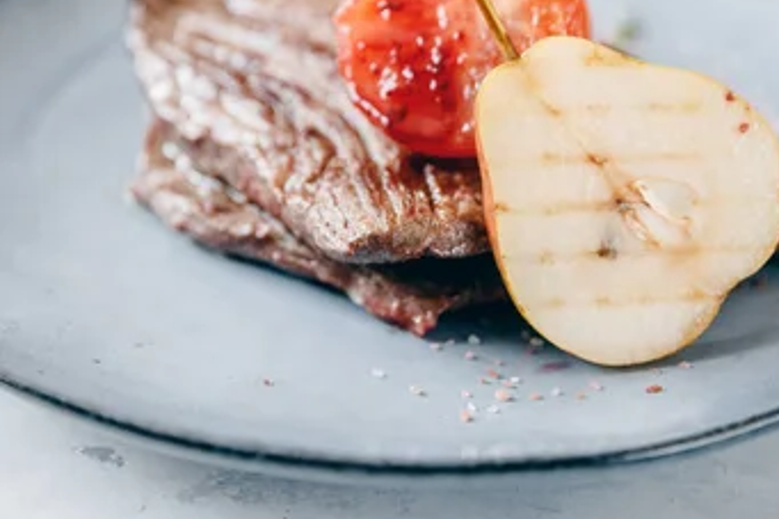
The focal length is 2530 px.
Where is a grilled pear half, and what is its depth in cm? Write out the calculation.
Location: (624, 197)
Endpoints: (519, 58), (713, 318)
Size in the image = √((713 − 519)² + (318 − 58)²) = 324 px
Real size ≈ 6.8 cm
Distance = focal length × real size ÷ size in the image = 2530 × 6.8 ÷ 324 = 53.1 cm
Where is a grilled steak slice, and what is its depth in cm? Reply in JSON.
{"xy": [314, 124], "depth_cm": 58.1}
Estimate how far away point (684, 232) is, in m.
0.529
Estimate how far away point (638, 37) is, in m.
0.666
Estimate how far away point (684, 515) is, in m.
0.524
